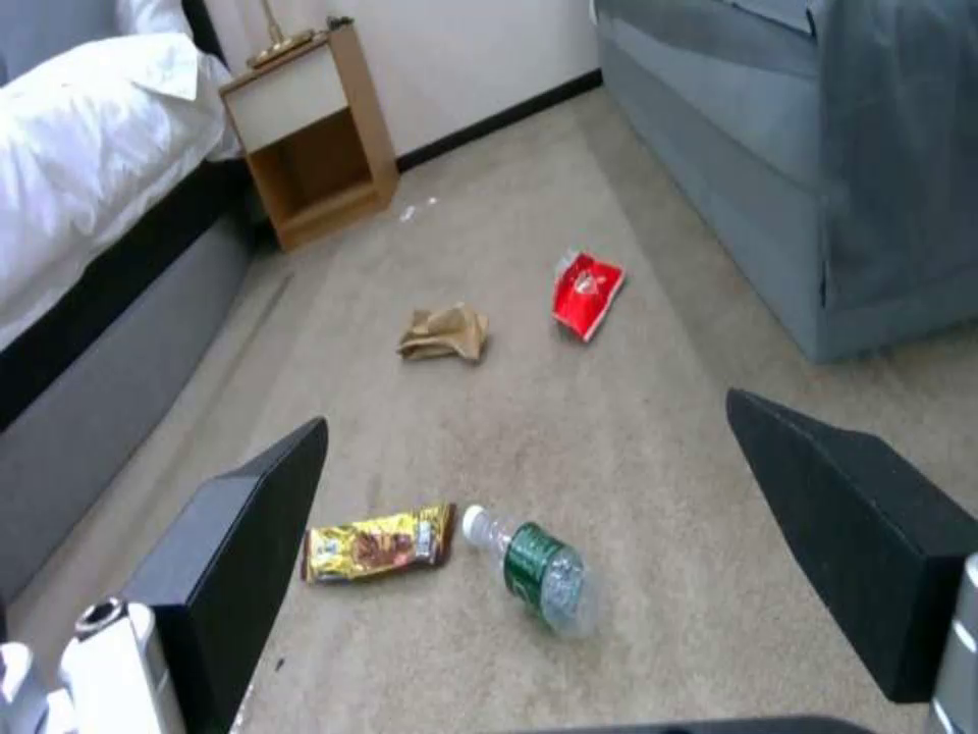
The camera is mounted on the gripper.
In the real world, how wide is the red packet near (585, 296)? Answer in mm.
95 mm
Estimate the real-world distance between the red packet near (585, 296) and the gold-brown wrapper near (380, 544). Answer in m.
0.438 m
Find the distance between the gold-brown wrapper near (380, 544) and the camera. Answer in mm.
633 mm
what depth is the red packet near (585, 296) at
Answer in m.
0.832 m
